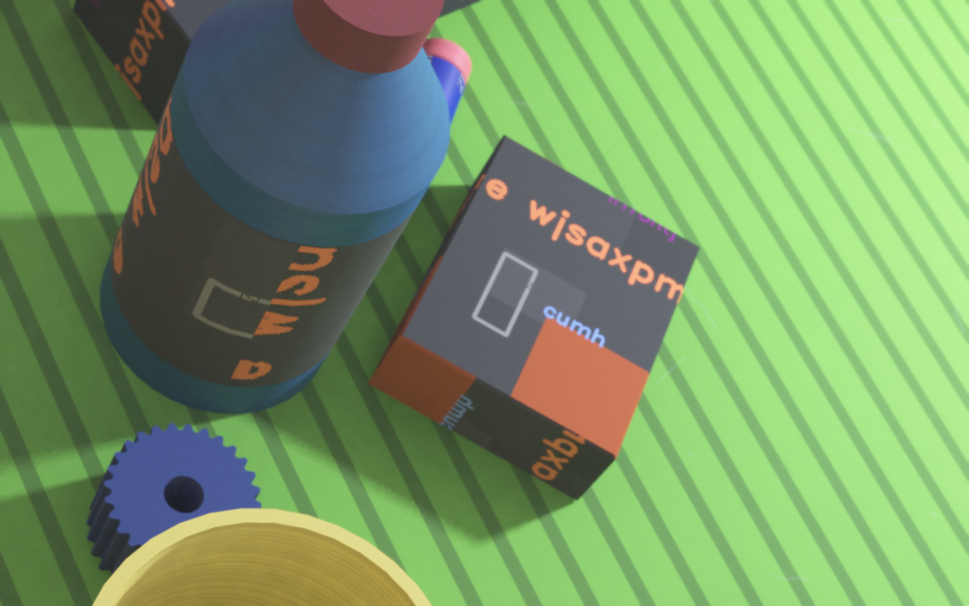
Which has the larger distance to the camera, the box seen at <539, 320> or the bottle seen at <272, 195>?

the box

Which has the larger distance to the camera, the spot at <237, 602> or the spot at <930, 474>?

the spot at <930, 474>

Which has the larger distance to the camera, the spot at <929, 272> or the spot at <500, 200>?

the spot at <929, 272>

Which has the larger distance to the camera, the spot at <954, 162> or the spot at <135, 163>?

the spot at <954, 162>

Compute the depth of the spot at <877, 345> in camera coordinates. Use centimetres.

58.9 cm

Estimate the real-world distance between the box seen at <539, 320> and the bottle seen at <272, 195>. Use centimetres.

11.9 cm

